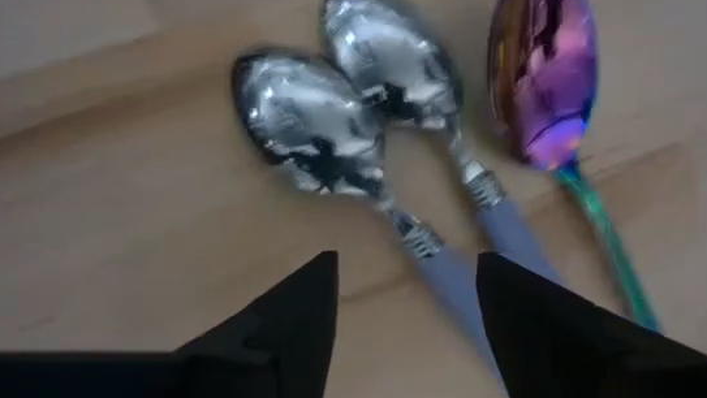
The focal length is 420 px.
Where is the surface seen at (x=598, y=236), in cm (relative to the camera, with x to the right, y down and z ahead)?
(9.5, 1.4, 15.8)

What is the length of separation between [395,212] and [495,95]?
48mm

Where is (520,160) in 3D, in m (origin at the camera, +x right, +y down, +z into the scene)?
(0.055, -0.013, 0.135)

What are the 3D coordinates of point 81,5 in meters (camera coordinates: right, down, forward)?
(-0.071, -0.051, 0.113)

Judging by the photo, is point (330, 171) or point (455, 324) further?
point (455, 324)

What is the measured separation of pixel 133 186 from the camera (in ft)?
0.396

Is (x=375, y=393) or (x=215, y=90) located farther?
(x=375, y=393)

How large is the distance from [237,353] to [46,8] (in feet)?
0.357

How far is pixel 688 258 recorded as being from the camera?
169 mm

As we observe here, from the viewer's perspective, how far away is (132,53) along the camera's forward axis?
0.383ft

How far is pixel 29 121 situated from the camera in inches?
4.47

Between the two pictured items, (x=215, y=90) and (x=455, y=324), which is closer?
(x=215, y=90)

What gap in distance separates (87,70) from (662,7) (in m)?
0.195

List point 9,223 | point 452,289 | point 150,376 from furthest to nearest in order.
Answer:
point 452,289 → point 9,223 → point 150,376

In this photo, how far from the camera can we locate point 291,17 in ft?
0.409

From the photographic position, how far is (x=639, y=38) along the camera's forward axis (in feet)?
0.499

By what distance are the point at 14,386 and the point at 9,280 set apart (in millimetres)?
104

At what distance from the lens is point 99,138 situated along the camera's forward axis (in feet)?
0.386

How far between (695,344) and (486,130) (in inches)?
5.55

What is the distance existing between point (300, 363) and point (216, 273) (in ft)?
0.222

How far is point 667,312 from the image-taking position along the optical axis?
0.170 metres

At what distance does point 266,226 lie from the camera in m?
0.130

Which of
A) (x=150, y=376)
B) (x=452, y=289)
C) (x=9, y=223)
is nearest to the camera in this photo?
(x=150, y=376)
